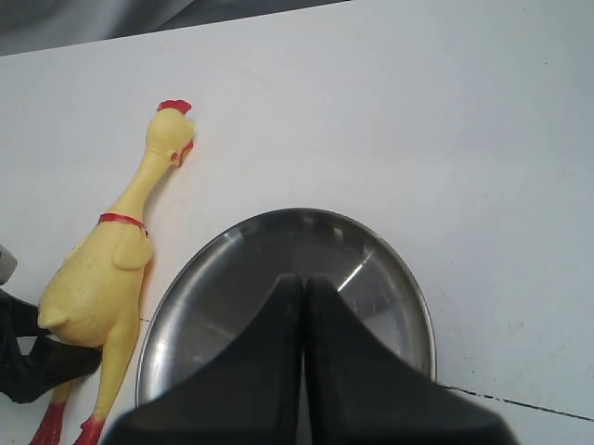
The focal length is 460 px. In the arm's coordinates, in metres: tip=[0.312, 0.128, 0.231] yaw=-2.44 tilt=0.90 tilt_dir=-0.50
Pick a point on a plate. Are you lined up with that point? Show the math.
Plate: pixel (233, 278)
Where the gripper would land, going straight down: (435, 399)
Error right in the image ≈ -0.177 m
Error up in the image ≈ 0.109 m
Image right, in the arm's axes = (cos(yaw), sin(yaw)) = (cos(-2.44), sin(-2.44)) = (-0.764, -0.645)
Image up, in the arm's axes = (-sin(yaw), cos(yaw)) = (0.645, -0.764)
Move = error right × image right + error up × image up = -0.177 × (-0.764, -0.645) + 0.109 × (0.645, -0.764) = (0.206, 0.031) m
Goal = tip + move = (0.312, 0.128) + (0.206, 0.031) = (0.518, 0.159) m
Length of the move = √(0.206² + 0.031²) = 0.208 m
Lined up (within 0.02 m)? 0.208 ≥ 0.02, so no
